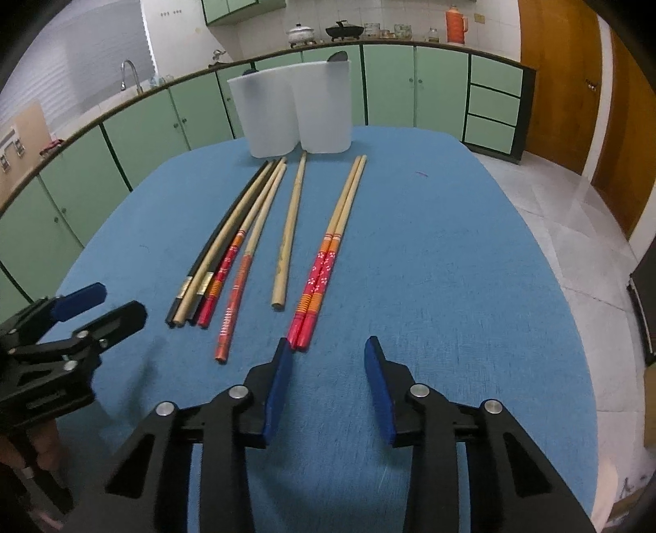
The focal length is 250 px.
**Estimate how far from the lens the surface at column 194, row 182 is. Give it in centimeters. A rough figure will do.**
30 cm

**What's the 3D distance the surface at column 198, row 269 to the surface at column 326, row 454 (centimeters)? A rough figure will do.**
15 cm

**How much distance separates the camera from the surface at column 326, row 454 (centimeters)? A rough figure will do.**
9 cm

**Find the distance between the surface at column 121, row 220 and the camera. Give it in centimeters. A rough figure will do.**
28 cm

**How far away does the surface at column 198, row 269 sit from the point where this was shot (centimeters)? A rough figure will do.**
17 cm

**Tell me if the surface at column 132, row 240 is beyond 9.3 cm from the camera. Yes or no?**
yes

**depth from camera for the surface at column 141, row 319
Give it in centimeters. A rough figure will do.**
12 cm

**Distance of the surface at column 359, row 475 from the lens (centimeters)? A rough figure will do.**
8 cm

